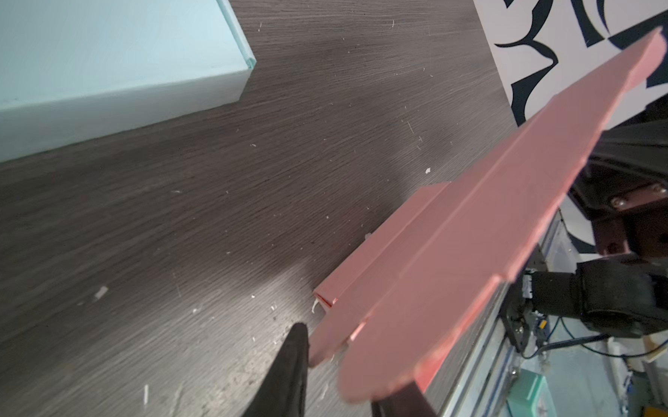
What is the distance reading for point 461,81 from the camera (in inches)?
16.38

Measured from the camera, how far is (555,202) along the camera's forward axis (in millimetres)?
61

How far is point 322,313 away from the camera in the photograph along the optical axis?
21.1 cm

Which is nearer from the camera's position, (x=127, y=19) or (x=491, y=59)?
(x=127, y=19)

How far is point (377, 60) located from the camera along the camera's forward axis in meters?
0.294

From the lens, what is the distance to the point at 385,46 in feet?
1.010

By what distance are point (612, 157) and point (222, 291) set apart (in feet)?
0.841

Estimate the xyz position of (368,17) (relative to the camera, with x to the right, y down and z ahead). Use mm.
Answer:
(42, -219, 296)

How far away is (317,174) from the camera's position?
22.5 cm

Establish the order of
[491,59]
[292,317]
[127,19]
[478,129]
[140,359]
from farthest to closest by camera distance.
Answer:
[491,59], [478,129], [292,317], [140,359], [127,19]

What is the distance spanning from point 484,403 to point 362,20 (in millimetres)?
458

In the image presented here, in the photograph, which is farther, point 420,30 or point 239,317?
point 420,30

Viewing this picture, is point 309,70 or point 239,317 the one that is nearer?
point 239,317

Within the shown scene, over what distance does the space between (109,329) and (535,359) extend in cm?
53.8

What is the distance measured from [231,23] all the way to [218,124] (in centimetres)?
6.2

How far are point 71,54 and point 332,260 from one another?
194mm

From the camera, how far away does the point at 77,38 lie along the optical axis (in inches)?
4.33

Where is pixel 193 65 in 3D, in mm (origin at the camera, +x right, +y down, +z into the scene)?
(-79, -75, 137)

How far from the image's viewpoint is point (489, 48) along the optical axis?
51.4 cm

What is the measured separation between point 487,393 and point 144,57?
0.455m

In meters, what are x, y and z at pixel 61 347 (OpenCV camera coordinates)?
(-0.132, 0.063, 0.127)

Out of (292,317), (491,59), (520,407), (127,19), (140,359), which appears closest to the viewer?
(127,19)

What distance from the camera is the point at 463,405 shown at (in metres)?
0.297
